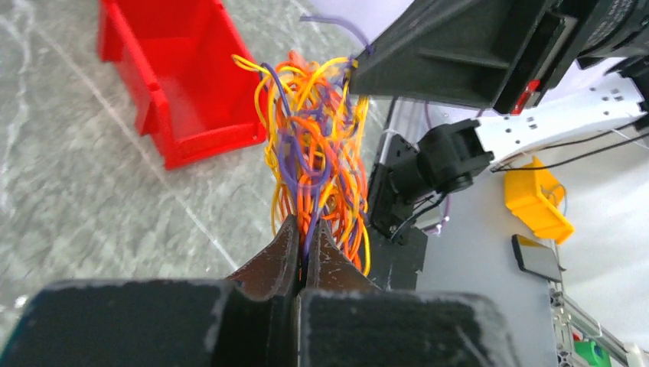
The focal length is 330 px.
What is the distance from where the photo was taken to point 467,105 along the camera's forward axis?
17.6cm

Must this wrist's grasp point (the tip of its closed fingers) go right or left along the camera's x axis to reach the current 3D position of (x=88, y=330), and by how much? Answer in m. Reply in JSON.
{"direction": "left", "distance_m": 0.016}

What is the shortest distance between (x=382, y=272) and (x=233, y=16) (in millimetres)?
421

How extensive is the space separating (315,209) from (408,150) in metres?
0.481

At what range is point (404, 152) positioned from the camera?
0.573 metres

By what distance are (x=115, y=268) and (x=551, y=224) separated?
822 mm

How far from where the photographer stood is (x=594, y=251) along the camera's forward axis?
100.4 cm

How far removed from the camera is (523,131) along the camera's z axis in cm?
41.2

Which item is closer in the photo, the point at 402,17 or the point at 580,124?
the point at 402,17

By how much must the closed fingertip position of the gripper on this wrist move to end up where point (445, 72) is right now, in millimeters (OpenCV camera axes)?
(69, -76, 20)

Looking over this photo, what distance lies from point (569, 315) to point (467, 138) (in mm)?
555

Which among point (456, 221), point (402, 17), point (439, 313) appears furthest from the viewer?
point (456, 221)

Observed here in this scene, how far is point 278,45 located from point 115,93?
10.05 inches

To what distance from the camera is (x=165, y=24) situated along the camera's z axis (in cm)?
37.5

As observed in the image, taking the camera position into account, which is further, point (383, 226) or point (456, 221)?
point (456, 221)

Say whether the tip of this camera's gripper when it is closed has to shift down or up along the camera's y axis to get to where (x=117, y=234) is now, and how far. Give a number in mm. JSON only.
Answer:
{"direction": "down", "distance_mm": 26}

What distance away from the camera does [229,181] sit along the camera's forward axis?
373 millimetres

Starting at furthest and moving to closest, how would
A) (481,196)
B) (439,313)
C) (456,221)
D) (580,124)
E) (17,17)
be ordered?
(481,196) → (456,221) → (580,124) → (17,17) → (439,313)

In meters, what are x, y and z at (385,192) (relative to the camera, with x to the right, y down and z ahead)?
(0.094, 0.010, 0.502)

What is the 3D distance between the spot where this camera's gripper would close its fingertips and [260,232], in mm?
234

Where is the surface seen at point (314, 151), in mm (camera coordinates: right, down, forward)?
(-4, -14, 137)

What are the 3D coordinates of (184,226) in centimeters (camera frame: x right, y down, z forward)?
(-13.8, 4.1, 32.5)

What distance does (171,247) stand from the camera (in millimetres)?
312

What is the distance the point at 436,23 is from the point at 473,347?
15.3cm

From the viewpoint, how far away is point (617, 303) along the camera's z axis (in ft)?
3.234

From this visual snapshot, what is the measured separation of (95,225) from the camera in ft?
0.929
